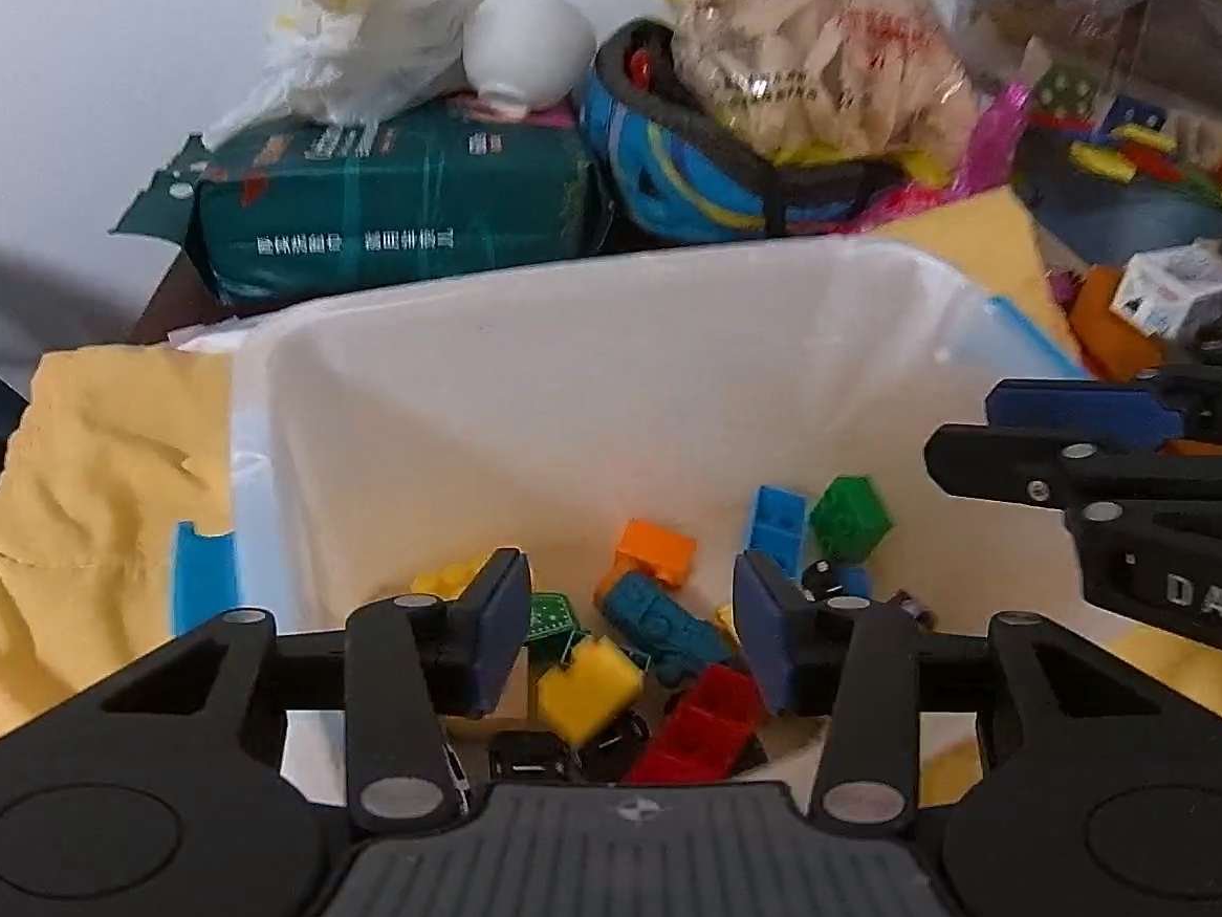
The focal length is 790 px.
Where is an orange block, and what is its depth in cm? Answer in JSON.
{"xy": [657, 551], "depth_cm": 32.3}
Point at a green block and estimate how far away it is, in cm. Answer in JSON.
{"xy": [849, 515], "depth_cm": 33.9}
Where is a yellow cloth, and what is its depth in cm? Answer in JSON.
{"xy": [96, 463], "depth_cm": 29.3}
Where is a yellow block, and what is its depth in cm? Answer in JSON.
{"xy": [585, 686], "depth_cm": 25.5}
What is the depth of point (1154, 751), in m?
0.059
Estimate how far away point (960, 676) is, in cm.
9.0
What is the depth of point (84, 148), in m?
0.563
